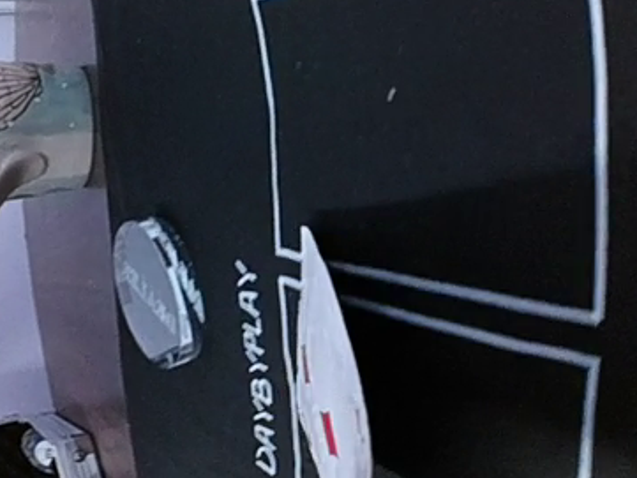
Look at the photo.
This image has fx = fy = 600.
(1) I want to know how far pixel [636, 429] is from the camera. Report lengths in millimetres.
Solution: It's roughly 86 millimetres from the lens.
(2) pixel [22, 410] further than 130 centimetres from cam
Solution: nope
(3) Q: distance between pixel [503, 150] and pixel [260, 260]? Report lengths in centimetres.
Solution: Straight line: 9.0 centimetres.
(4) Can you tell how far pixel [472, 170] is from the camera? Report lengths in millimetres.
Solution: It's roughly 107 millimetres from the lens.
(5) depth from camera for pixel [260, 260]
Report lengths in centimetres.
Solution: I'd estimate 17.3 centimetres.
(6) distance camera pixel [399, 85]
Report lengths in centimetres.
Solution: The camera is 11.8 centimetres from pixel [399, 85].
